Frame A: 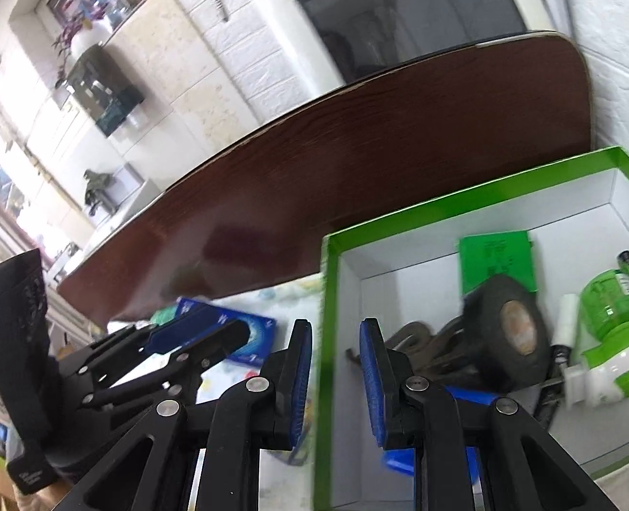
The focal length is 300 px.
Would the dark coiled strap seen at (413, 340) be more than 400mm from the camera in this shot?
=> nope
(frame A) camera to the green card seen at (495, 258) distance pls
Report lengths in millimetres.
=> 193mm
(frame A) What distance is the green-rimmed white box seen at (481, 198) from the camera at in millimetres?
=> 193mm
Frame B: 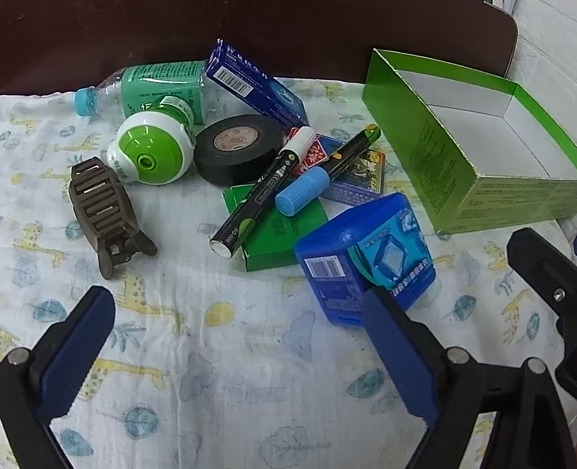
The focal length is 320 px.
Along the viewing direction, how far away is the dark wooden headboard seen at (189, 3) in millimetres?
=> 231mm
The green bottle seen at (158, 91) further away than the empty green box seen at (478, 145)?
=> nope
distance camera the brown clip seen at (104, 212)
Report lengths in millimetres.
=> 153mm
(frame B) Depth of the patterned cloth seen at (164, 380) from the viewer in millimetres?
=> 146mm
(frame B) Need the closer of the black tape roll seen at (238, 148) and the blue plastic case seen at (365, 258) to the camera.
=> the blue plastic case
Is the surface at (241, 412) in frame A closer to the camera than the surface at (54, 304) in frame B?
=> yep
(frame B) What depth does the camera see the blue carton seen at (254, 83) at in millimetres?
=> 236mm
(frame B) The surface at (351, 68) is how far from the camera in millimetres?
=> 318mm
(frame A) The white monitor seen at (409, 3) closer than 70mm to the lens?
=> nope
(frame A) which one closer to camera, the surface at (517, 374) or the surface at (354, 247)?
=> the surface at (517, 374)
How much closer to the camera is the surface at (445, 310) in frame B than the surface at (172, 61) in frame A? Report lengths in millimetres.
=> 364mm
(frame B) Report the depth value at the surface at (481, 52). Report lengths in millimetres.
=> 312mm
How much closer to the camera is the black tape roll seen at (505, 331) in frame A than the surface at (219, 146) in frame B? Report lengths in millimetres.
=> 95mm
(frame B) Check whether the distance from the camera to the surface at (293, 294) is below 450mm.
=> yep
